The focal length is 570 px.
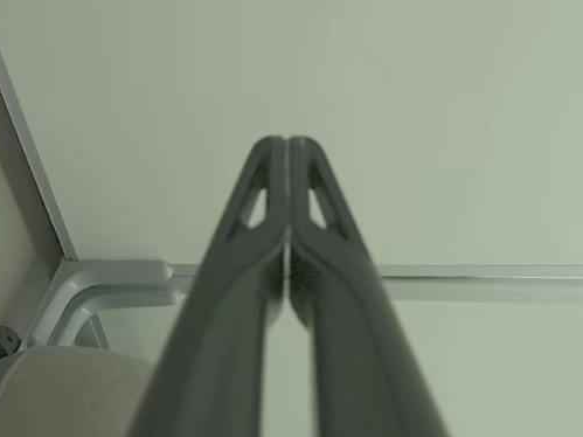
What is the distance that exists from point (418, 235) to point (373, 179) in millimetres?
135

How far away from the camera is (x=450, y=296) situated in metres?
0.961

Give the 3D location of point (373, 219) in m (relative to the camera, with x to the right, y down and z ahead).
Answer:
(0.131, -0.001, 0.904)

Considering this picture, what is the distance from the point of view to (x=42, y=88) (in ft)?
2.543

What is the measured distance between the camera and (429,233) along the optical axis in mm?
920

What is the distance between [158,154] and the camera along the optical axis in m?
0.844

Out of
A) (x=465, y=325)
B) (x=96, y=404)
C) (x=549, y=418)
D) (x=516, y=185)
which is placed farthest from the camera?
(x=549, y=418)

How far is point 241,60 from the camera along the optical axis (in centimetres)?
74.7

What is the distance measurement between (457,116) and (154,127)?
1.413ft

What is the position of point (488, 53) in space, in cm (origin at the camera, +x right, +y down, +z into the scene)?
(25.6, -21.4, 72.1)

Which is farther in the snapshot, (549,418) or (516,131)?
(549,418)

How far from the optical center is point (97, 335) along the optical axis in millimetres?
1059

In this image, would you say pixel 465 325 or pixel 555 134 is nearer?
pixel 555 134

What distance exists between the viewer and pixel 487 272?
37.67 inches

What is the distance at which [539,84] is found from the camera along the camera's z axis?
2.436 ft

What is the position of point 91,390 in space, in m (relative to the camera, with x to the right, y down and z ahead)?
(-0.261, 0.226, 0.757)

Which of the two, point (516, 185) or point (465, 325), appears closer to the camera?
point (516, 185)

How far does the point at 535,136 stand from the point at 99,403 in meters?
0.686

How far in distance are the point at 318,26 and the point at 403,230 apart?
0.366 meters

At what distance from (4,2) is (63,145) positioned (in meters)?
0.221

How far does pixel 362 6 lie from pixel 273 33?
0.389 feet

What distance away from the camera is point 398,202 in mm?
883

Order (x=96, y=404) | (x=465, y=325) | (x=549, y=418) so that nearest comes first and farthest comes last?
(x=96, y=404)
(x=465, y=325)
(x=549, y=418)
